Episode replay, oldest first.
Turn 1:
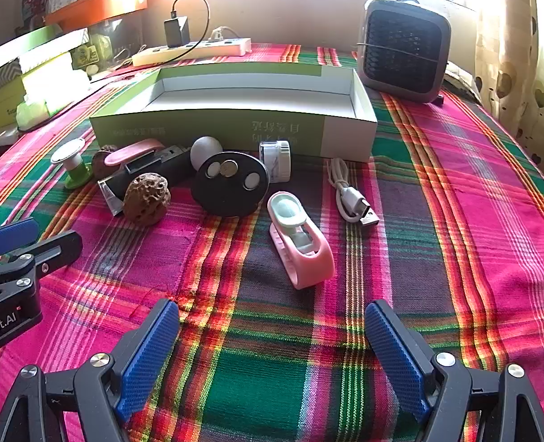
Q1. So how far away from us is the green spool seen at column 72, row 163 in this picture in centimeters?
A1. Estimated at 17.8 cm.

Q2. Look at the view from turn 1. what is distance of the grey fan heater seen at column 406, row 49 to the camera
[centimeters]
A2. The camera is 26.0 cm from the grey fan heater seen at column 406, row 49.

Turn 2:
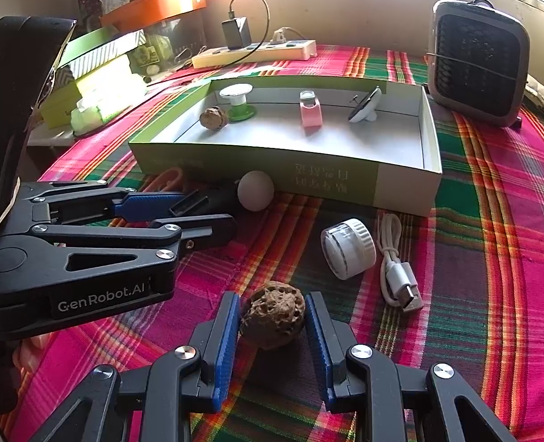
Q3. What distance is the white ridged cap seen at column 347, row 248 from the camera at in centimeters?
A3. About 12.5 cm from the camera.

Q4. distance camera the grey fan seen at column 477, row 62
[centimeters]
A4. Close to 18.8 cm.

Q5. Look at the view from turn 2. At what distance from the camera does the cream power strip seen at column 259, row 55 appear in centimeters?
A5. Close to 45.2 cm.

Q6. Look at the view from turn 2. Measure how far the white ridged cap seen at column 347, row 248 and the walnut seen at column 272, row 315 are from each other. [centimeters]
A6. They're about 4.8 cm apart.

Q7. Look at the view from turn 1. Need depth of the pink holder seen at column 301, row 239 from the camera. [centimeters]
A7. 12.5 cm or so.

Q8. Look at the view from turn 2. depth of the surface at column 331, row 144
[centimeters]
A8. I'd say 22.4 cm.

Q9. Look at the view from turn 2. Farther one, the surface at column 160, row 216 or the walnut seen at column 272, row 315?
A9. That would be the surface at column 160, row 216.

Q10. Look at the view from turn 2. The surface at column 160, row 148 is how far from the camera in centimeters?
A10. It's about 20.3 cm away.

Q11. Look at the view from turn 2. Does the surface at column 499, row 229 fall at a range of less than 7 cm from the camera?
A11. No.

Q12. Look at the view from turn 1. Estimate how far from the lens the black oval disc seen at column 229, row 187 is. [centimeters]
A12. Somewhere near 15.7 cm.

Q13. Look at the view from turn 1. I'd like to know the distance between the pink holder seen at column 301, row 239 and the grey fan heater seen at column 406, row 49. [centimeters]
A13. Around 29.9 cm, point to point.

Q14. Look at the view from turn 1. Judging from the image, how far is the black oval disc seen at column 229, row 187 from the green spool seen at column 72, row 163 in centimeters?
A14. About 14.1 cm.

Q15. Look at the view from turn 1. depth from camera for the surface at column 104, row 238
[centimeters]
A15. The surface at column 104, row 238 sits about 15.1 cm away.

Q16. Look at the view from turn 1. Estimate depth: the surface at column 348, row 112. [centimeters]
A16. 26.1 cm.

